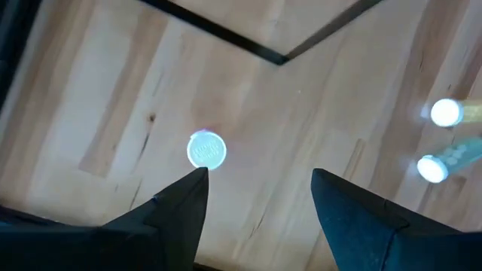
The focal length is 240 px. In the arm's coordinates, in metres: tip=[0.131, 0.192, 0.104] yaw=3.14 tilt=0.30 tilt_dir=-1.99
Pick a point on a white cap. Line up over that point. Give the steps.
White cap: at (206, 146)
Where the gripper would land: (238, 148)
Gap right in the image ≈ -0.027 m
Gap up in the image ≈ 0.009 m
Image right, in the arm's axes = (cos(yaw), sin(yaw)) = (cos(3.14), sin(3.14)) = (-1.000, 0.002)
Image up, in the arm's axes = (-sin(yaw), cos(yaw)) = (-0.002, -1.000)
Move = gap right × image right + gap up × image up = -0.027 × (-1.000, 0.002) + 0.009 × (-0.002, -1.000) = (0.027, -0.009) m
New position = tip + move = (0.131, 0.192) + (0.027, -0.009) = (0.158, 0.183) m
Distance to move = √(0.027² + (-0.009)²) = 0.028 m
Already lined up (within 0.02 m)? 0.028 ≥ 0.02, so no
